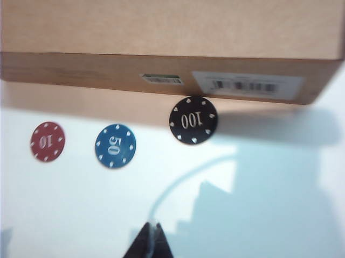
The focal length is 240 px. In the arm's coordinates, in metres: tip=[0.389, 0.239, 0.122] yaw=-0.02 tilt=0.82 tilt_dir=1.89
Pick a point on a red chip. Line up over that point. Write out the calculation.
Red chip: at (47, 141)
Going straight down, the gripper lands at: (205, 204)
Offset right in the image ≈ -0.148 m
Offset up in the image ≈ 0.050 m
Image right, in the arm's axes = (cos(yaw), sin(yaw)) = (cos(-0.02), sin(-0.02)) = (1.000, -0.020)
Image up, in the arm's axes = (-sin(yaw), cos(yaw)) = (0.020, 1.000)
Move = offset right * image right + offset up * image up = -0.148 * (1.000, -0.020) + 0.050 * (0.020, 1.000) = (-0.147, 0.053) m
Target = tip + move = (0.389, 0.239) + (-0.147, 0.053) = (0.242, 0.292) m
Distance to move = sqrt((-0.147)^2 + 0.053^2) = 0.156 m
Already lined up (within 0.02 m)? 0.156 >= 0.02, so no
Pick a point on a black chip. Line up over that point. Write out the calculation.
Black chip: at (192, 120)
Going straight down, the gripper lands at: (205, 204)
Offset right in the image ≈ -0.008 m
Offset up in the image ≈ 0.062 m
Image right, in the arm's axes = (cos(yaw), sin(yaw)) = (cos(-0.02), sin(-0.02)) = (1.000, -0.020)
Image up, in the arm's axes = (-sin(yaw), cos(yaw)) = (0.020, 1.000)
Move = offset right * image right + offset up * image up = -0.008 * (1.000, -0.020) + 0.062 * (0.020, 1.000) = (-0.007, 0.062) m
Target = tip + move = (0.389, 0.239) + (-0.007, 0.062) = (0.382, 0.301) m
Distance to move = sqrt((-0.007)^2 + 0.062^2) = 0.062 m
Already lined up (within 0.02 m)? 0.062 >= 0.02, so no
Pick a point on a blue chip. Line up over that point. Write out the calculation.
Blue chip: at (115, 145)
Going straight down, the gripper lands at: (205, 204)
Offset right in the image ≈ -0.075 m
Offset up in the image ≈ 0.044 m
Image right, in the arm's axes = (cos(yaw), sin(yaw)) = (cos(-0.02), sin(-0.02)) = (1.000, -0.020)
Image up, in the arm's axes = (-sin(yaw), cos(yaw)) = (0.020, 1.000)
Move = offset right * image right + offset up * image up = -0.075 * (1.000, -0.020) + 0.044 * (0.020, 1.000) = (-0.074, 0.045) m
Target = tip + move = (0.389, 0.239) + (-0.074, 0.045) = (0.315, 0.284) m
Distance to move = sqrt((-0.074)^2 + 0.045^2) = 0.087 m
Already lined up (within 0.02 m)? 0.087 >= 0.02, so no
